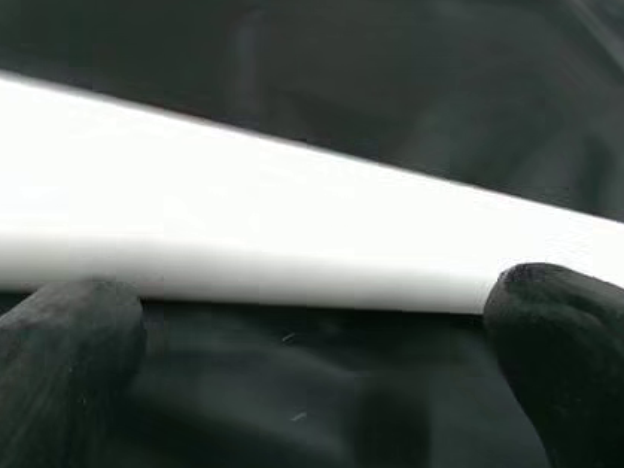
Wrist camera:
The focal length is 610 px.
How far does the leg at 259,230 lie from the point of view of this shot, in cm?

Roughly 11.7 cm.

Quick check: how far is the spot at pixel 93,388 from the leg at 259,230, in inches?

My estimate is 2.0 in.

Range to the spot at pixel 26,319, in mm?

The camera is 69 mm from the spot at pixel 26,319.

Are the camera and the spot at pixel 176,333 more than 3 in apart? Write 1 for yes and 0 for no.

1

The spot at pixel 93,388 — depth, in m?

0.075 m.

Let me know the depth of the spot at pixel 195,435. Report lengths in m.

The spot at pixel 195,435 sits about 0.108 m away.

